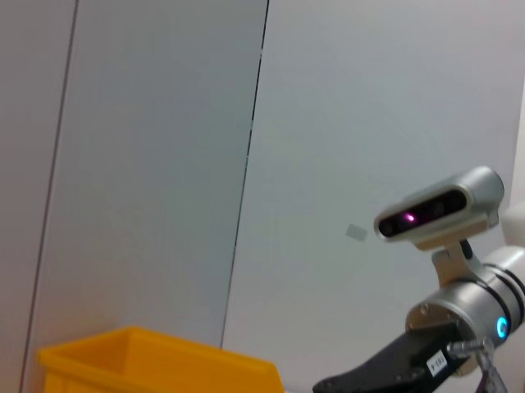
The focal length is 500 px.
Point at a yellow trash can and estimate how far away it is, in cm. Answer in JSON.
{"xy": [156, 360], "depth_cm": 56.6}
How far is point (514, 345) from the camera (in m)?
1.00
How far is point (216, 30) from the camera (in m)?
0.71
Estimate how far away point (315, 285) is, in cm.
79.6
